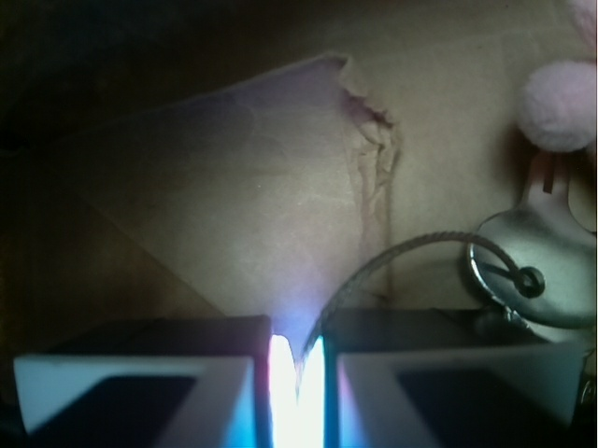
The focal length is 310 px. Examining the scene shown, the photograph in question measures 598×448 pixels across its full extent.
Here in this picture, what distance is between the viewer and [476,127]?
64 mm

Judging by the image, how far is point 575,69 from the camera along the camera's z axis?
0.138ft

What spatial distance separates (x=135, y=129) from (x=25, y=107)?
26 millimetres

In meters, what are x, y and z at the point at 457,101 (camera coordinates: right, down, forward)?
(0.038, -0.028, 0.065)

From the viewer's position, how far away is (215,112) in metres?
0.07

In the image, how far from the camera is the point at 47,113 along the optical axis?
73 mm

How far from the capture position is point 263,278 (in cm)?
6.9

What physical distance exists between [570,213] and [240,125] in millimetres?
75

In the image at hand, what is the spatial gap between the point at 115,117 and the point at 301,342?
0.240ft

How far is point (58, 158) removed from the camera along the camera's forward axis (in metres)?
0.08

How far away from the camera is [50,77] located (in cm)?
6.7

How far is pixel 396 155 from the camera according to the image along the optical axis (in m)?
0.07

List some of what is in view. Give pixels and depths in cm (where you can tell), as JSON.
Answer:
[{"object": "thin wire ring", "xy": [407, 244]}, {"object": "silver keys", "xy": [538, 265], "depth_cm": 5.9}]

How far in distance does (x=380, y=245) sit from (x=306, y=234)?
0.02 metres

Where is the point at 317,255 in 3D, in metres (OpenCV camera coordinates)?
(0.007, 0.006, 0.067)
